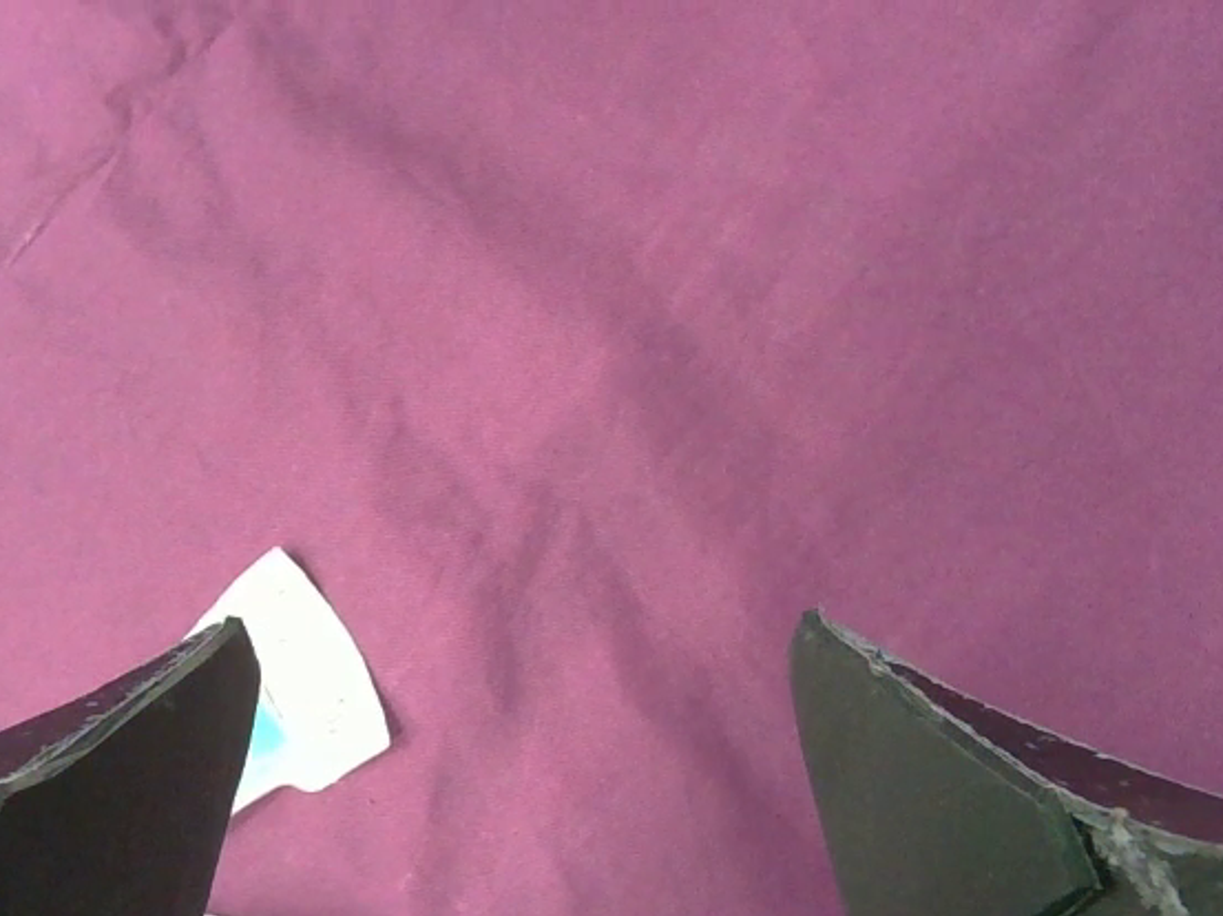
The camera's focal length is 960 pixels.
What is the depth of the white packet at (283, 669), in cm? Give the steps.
True size ≈ 6.0 cm
Edge pixels: (255, 563), (315, 790)
Size in pixels = √((315 - 255)² + (790 - 563)²) = 235 px
Distance from the camera = focal length × true size / size in pixels = 960 × 6.0 / 235 = 24.5 cm
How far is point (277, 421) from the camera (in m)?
0.253
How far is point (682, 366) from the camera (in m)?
0.225
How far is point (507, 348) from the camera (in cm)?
23.7
